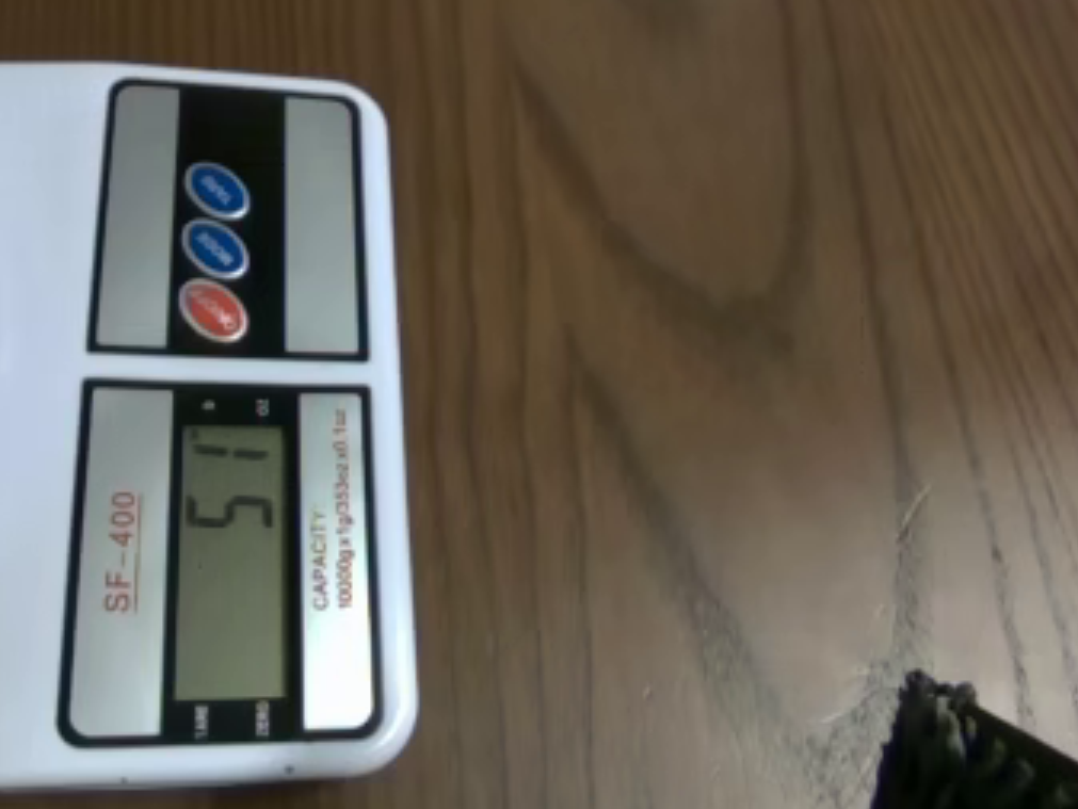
longest extent of the display at [228, 513]: 2.0 inches
the display at [228, 513] aperture needed: 0.8 inches
depth reading for the display at [228, 513]: 7.7 inches
